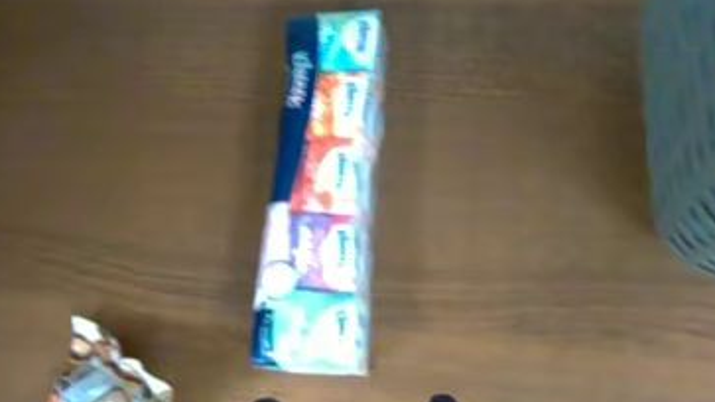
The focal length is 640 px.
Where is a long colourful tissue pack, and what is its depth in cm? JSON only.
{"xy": [310, 341], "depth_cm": 42.0}
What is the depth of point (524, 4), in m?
0.54
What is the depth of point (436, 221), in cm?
49.6
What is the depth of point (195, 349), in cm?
49.0
